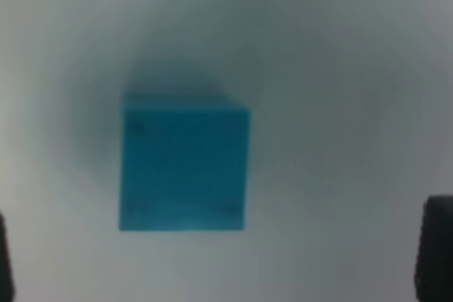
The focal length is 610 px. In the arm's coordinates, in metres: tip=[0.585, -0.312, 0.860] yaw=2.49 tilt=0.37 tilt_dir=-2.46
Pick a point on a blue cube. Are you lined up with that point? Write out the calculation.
Blue cube: pixel (185, 142)
Spot straight below the gripper: (177, 173)
Error right in the image ≈ 0.002 m
Error up in the image ≈ 0.009 m
Image right, in the arm's axes = (cos(yaw), sin(yaw)) = (cos(2.49), sin(2.49)) = (-0.795, 0.606)
Image up, in the arm's axes = (-sin(yaw), cos(yaw)) = (-0.606, -0.795)
Move = error right × image right + error up × image up = 0.002 × (-0.795, 0.606) + 0.009 × (-0.606, -0.795) = (-0.007, -0.006) m
Goal = tip + move = (0.585, -0.312) + (-0.007, -0.006) = (0.578, -0.318) m
Distance to move = √((-0.007)² + (-0.006)²) = 0.009 m
Lined up (within 0.02 m)? 0.009 < 0.02, so yes
